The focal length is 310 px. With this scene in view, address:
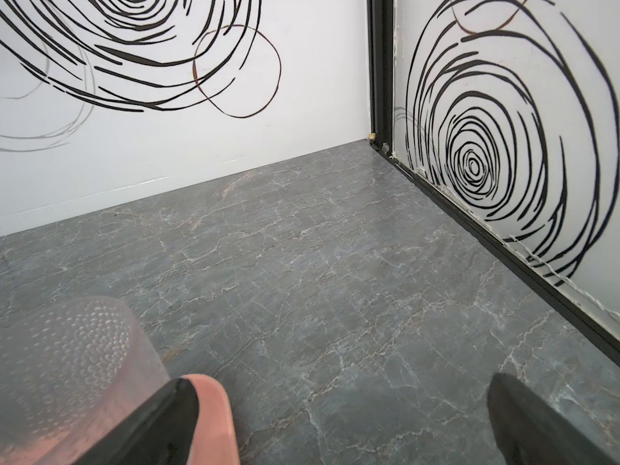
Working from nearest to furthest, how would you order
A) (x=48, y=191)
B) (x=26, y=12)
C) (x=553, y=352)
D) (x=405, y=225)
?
(x=553, y=352)
(x=405, y=225)
(x=26, y=12)
(x=48, y=191)

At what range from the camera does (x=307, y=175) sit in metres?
0.433

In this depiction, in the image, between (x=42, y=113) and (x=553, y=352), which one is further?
(x=42, y=113)

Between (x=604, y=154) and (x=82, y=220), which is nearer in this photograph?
(x=604, y=154)

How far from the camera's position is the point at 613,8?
17.5cm

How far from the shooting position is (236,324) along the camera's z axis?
0.865 ft

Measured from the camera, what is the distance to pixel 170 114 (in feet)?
1.493

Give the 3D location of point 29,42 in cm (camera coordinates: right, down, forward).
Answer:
(-32.6, -21.1, 38.6)

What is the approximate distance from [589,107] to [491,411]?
0.784ft

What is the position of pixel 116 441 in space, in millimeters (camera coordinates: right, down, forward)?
(-42, 43, 75)

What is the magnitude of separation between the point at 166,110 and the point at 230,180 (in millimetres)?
127

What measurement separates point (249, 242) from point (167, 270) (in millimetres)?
84

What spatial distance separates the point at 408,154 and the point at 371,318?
0.339 meters

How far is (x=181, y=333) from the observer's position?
26.7 centimetres

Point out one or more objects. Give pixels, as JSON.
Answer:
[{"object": "frosted glass", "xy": [32, 371]}]

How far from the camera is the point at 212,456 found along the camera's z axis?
0.622 feet

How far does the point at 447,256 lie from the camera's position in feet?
0.897

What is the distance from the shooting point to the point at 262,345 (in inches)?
9.60
